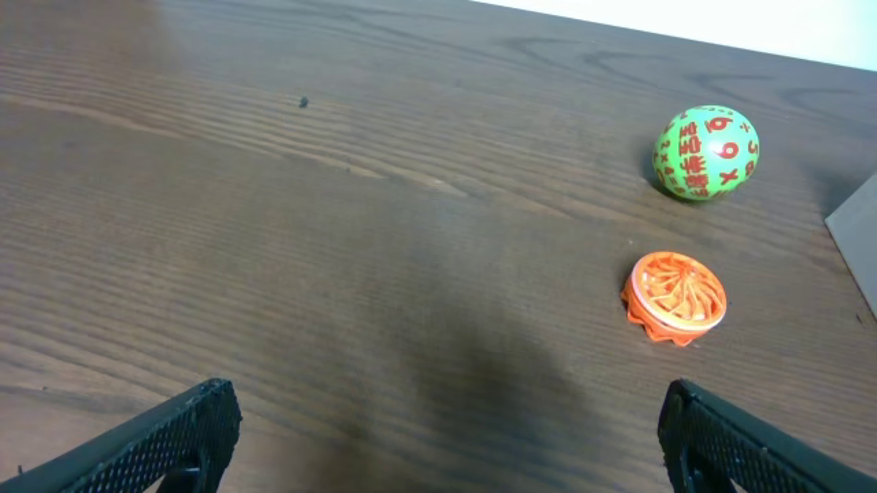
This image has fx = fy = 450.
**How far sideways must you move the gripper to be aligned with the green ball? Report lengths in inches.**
Approximately 6.8 inches to the right.

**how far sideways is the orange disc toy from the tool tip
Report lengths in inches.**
5.0 inches to the right, roughly.

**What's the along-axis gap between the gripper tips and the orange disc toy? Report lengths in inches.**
Around 5.3 inches forward.

